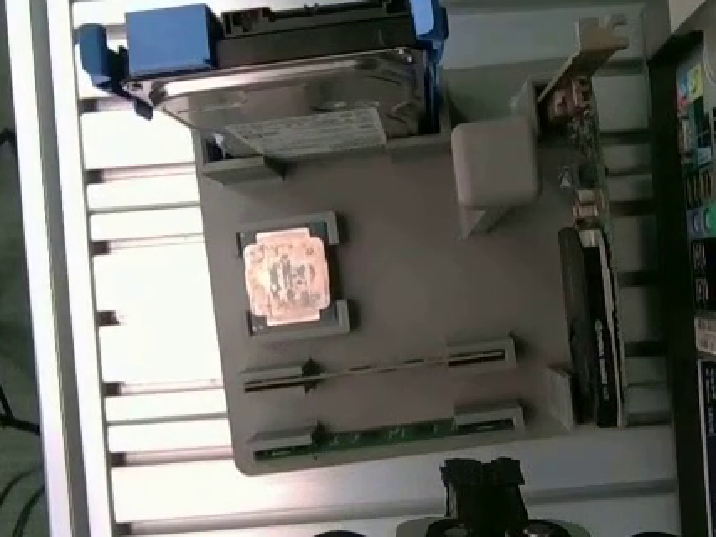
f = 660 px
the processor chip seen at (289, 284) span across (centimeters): 4.2
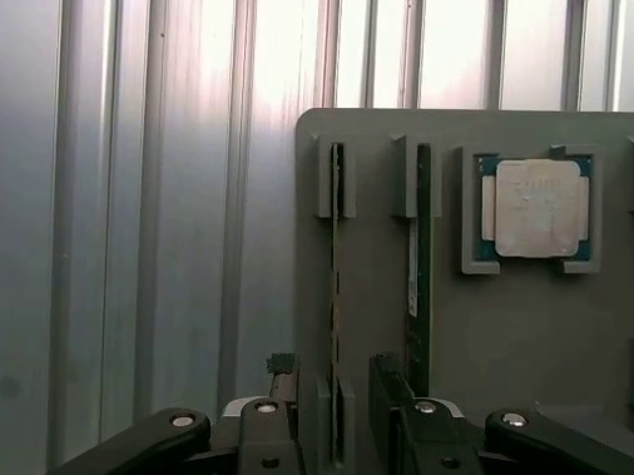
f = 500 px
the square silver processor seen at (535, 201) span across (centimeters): 4.9
